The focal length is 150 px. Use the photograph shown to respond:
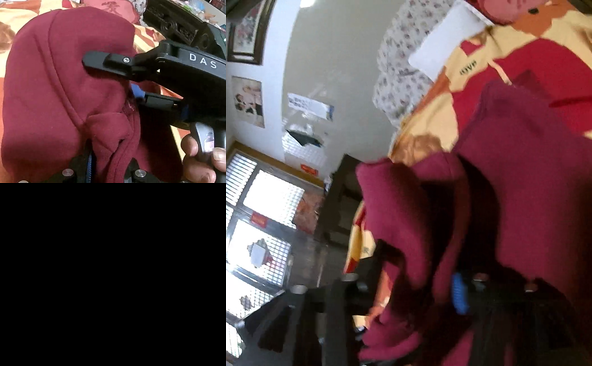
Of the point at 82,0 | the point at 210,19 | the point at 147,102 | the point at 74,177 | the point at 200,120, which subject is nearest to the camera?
the point at 74,177

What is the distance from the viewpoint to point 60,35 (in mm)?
143

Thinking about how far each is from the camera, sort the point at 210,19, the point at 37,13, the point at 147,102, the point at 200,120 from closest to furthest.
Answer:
the point at 200,120 → the point at 147,102 → the point at 37,13 → the point at 210,19

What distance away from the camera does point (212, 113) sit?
0.337ft

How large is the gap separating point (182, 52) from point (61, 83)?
109 millimetres

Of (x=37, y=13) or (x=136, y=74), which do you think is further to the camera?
(x=37, y=13)

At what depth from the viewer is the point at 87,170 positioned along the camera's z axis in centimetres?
8.1

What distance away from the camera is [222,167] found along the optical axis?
8.0cm

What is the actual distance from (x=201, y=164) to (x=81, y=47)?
0.156 metres

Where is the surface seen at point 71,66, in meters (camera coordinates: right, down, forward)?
(-0.040, -0.025, 0.137)

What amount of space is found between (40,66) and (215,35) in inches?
7.29

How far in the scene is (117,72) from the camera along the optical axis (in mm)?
120

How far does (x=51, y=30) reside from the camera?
14.5 cm

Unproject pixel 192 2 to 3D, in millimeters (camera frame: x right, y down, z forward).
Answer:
(890, -1026, 1228)

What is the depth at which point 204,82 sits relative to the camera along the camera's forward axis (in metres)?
0.082

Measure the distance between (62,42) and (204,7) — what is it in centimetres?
195.3

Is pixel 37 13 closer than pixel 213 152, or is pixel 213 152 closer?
pixel 213 152

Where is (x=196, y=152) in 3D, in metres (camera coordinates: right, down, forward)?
(0.071, 0.049, 0.100)

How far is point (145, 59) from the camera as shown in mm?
100

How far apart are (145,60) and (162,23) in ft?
4.034

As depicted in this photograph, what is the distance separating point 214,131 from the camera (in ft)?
0.330

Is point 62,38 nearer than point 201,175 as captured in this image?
No

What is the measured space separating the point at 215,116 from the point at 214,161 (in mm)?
38
